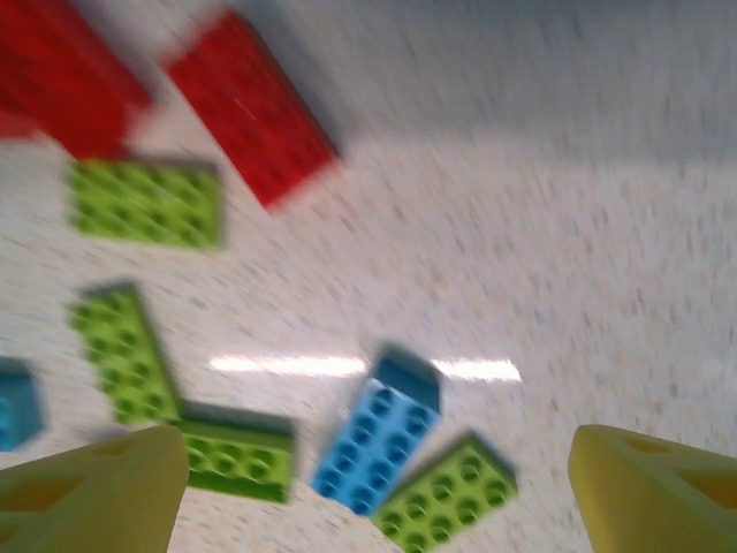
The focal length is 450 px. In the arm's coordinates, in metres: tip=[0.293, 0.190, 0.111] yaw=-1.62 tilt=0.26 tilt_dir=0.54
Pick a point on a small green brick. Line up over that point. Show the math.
Small green brick: pixel (443, 501)
Going straight down, the gripper lands at: (409, 306)
Offset right in the picture ≈ 0.016 m
Offset up in the picture ≈ -0.087 m
Picture right, in the arm's axes = (cos(yaw), sin(yaw)) = (cos(-1.62), sin(-1.62)) = (-0.049, -0.999)
Picture up, in the arm's axes = (-sin(yaw), cos(yaw)) = (0.999, -0.049)
Move = offset right * picture right + offset up * picture up = 0.016 * (-0.049, -0.999) + (-0.087) * (0.999, -0.049) = (-0.088, -0.012) m
Goal = tip + move = (0.293, 0.190) + (-0.088, -0.012) = (0.205, 0.178) m
Distance to move = sqrt((-0.088)^2 + (-0.012)^2) = 0.089 m
Lined up to begin with (within 0.02 m)? 0.089 >= 0.02, so no
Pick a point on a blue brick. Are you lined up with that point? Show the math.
Blue brick: pixel (374, 442)
Going straight down, the gripper lands at: (409, 306)
Offset right in the picture ≈ -0.013 m
Offset up in the picture ≈ -0.054 m
Picture right, in the arm's axes = (cos(yaw), sin(yaw)) = (cos(-1.62), sin(-1.62)) = (-0.049, -0.999)
Picture up, in the arm's axes = (-sin(yaw), cos(yaw)) = (0.999, -0.049)
Move = offset right * picture right + offset up * picture up = -0.013 * (-0.049, -0.999) + (-0.054) * (0.999, -0.049) = (-0.053, 0.016) m
Goal = tip + move = (0.293, 0.190) + (-0.053, 0.016) = (0.240, 0.206) m
Distance to move = sqrt((-0.053)^2 + 0.016^2) = 0.055 m
Lined up (within 0.02 m)? 0.055 >= 0.02, so no
